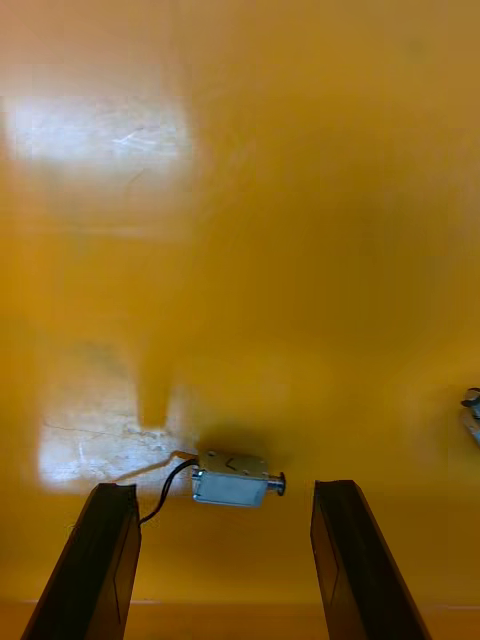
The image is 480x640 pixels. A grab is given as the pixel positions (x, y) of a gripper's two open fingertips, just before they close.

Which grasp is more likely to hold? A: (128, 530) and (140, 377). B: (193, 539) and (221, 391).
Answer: B

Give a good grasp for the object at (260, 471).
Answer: [[234, 517], [244, 427]]

